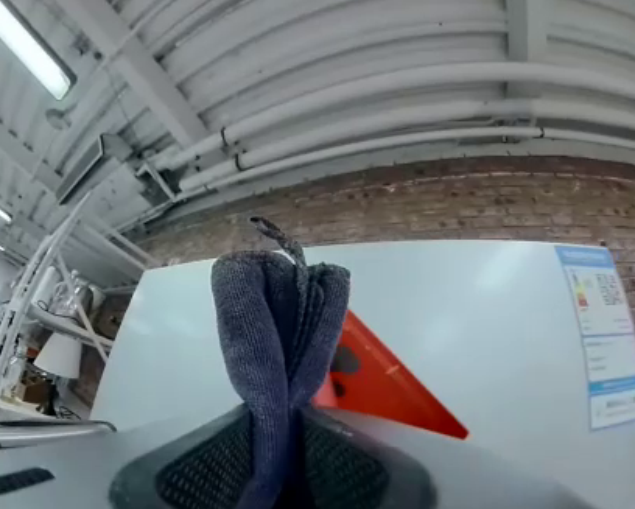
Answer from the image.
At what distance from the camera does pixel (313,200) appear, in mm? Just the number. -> 1246
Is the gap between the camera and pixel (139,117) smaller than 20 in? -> No.
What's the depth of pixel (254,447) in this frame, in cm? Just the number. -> 7.6
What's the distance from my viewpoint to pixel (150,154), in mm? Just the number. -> 1529
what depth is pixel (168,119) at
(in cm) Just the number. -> 117.2
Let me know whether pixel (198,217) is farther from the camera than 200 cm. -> No.
